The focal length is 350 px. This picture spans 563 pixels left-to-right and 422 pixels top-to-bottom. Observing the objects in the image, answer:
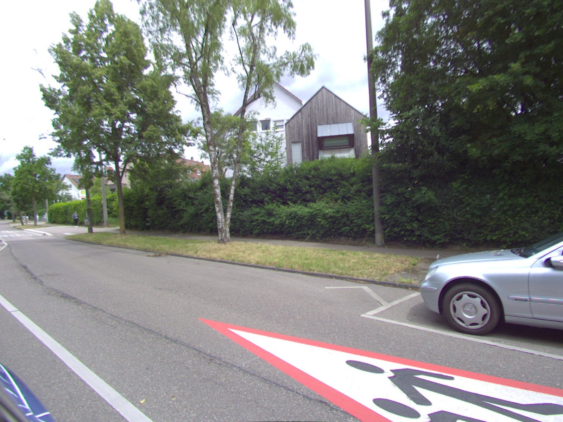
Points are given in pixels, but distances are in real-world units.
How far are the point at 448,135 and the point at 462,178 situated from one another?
52.8 inches

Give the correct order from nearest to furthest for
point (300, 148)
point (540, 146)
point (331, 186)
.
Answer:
point (540, 146), point (331, 186), point (300, 148)

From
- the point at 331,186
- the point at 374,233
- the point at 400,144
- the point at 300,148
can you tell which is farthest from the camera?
the point at 300,148

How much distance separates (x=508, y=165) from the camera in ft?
30.5

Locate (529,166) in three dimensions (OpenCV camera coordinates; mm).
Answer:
(6702, -1164, 9283)

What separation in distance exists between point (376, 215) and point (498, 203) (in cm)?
381

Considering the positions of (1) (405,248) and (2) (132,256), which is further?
(2) (132,256)

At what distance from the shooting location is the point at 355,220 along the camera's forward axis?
13.0m

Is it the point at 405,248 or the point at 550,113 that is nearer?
the point at 550,113

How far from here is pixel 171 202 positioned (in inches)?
935

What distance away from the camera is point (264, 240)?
16.1 metres

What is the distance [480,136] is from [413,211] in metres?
2.93

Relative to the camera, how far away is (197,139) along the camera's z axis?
22.1 m

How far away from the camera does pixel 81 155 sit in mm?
25368

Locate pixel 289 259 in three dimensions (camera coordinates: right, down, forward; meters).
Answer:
(0.24, 1.34, 9.93)

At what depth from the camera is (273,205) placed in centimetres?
1656

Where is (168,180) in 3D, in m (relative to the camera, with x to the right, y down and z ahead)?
(-8.16, -2.13, 25.63)

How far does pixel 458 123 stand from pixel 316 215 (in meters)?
6.36

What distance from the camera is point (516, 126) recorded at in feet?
32.5

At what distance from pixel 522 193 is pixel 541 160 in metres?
0.93

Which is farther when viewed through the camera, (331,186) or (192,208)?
(192,208)

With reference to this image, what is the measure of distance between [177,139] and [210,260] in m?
10.3

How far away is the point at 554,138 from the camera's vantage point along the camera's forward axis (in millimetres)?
8034
